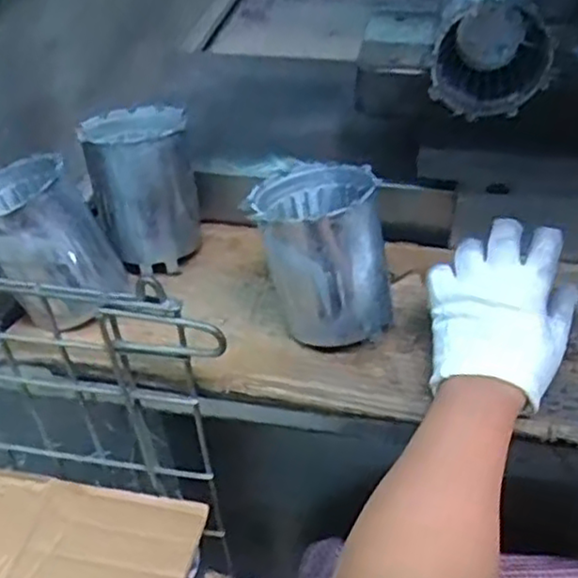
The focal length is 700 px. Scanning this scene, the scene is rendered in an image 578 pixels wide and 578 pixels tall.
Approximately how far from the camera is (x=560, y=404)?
49.6 cm

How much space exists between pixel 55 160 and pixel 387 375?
0.998 feet

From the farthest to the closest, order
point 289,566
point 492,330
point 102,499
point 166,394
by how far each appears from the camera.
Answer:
1. point 289,566
2. point 102,499
3. point 166,394
4. point 492,330

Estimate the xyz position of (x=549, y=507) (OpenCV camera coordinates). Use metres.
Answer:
(0.296, 0.249, 0.778)

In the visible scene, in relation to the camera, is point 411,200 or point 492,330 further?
point 411,200

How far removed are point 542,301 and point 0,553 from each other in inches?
19.03

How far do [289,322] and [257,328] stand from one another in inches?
1.36

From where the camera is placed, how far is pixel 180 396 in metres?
0.55

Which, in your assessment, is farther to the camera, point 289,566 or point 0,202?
point 289,566

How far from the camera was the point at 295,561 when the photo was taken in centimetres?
92.1

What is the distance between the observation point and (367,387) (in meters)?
0.52

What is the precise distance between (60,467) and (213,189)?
0.29 m

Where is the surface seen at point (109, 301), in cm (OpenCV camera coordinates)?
(-12.2, 0.9, 48.1)

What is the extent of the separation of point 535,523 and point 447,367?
16.37 inches

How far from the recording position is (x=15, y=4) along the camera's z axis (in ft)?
2.13

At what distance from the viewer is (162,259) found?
629 millimetres

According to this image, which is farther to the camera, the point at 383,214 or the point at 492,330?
the point at 383,214

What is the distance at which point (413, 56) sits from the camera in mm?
603

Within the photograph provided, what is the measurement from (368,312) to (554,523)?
1.422 ft

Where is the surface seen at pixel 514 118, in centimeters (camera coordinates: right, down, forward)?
(18.5, -13.9, 58.2)

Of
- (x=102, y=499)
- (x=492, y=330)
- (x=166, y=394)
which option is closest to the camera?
(x=492, y=330)

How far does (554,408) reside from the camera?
493mm

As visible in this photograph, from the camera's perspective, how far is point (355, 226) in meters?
0.49
